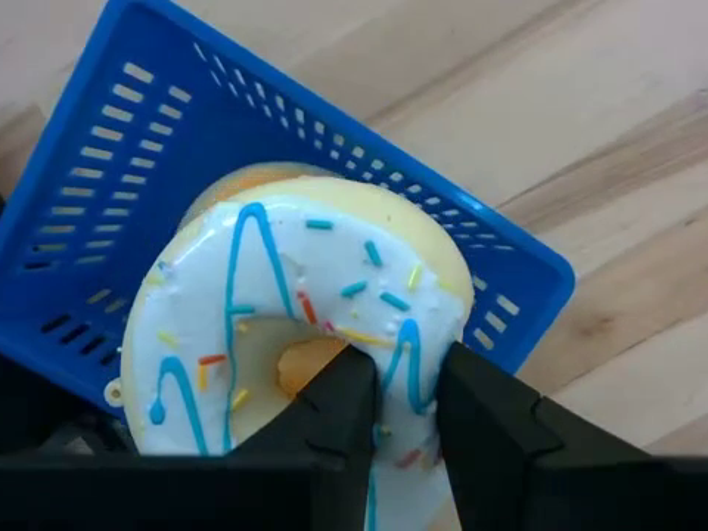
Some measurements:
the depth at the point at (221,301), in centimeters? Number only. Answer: 9.2
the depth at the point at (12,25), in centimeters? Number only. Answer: 18.1
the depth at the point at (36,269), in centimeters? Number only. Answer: 15.1
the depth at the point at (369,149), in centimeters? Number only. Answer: 13.9
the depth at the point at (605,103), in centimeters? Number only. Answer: 18.6
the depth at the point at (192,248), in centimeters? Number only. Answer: 9.2
